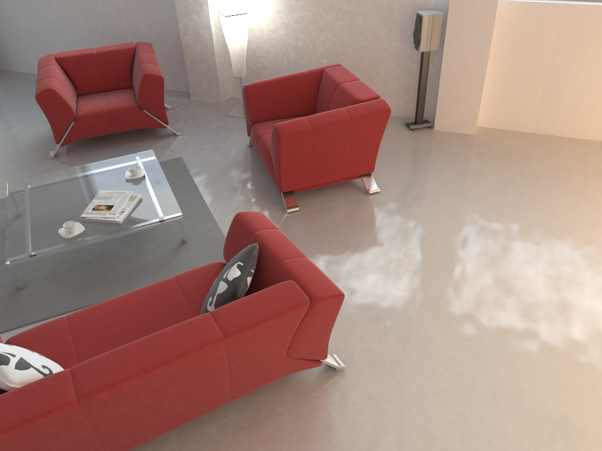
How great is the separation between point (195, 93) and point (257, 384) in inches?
168

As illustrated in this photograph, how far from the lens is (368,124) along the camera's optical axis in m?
4.01

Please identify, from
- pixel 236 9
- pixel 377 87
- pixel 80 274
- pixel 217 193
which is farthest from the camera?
pixel 377 87

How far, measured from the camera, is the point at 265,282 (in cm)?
266

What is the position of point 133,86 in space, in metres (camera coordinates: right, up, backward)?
(-1.77, 1.47, -5.51)

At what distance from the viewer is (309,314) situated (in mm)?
2373

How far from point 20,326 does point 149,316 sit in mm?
1086

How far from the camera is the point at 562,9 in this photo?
4.41m

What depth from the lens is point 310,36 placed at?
211 inches

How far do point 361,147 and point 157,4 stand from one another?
3.20 m

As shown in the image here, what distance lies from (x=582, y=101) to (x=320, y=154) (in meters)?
2.60

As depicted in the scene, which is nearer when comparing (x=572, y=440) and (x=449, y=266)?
(x=572, y=440)

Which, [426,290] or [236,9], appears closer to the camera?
[426,290]

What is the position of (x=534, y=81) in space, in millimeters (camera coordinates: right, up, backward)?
(2160, 1329, -4819)

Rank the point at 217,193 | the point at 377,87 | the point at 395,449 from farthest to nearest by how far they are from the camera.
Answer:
the point at 377,87 → the point at 217,193 → the point at 395,449

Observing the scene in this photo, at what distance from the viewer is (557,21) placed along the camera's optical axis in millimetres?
4478

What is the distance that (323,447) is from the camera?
2539 mm

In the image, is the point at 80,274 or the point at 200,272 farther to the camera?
the point at 80,274

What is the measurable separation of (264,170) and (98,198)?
1.49 metres

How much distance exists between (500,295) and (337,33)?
10.4ft

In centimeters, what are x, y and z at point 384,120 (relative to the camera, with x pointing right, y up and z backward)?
(65, 82, -404)

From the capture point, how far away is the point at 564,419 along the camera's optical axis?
2606 millimetres

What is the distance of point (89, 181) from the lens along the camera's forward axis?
410 cm
